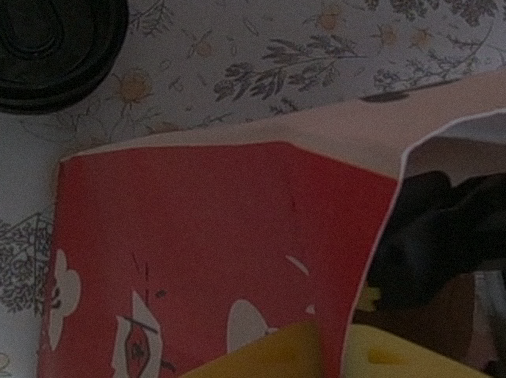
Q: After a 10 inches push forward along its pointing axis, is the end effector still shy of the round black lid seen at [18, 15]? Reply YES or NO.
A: NO.
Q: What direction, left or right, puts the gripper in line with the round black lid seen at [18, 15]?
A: Left.
